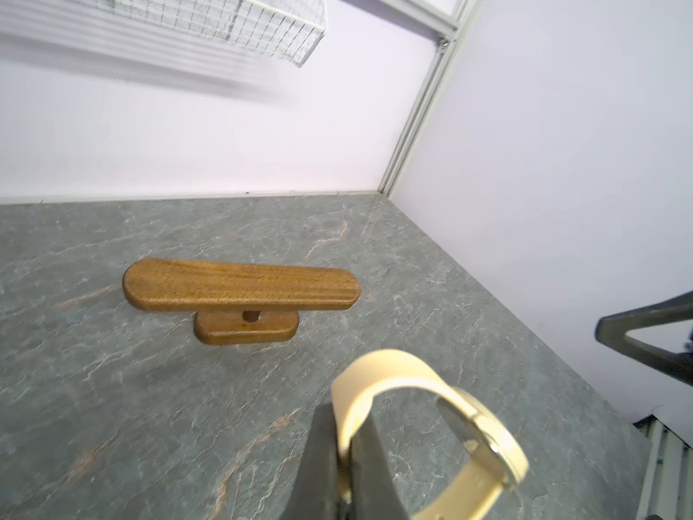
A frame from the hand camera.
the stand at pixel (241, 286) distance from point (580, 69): 69 centimetres
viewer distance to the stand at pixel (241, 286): 31 centimetres
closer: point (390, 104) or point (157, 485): point (157, 485)
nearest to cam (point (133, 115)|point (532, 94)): point (133, 115)
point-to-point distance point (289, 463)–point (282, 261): 28 centimetres
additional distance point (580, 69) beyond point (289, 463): 27 centimetres
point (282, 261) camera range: 49 centimetres
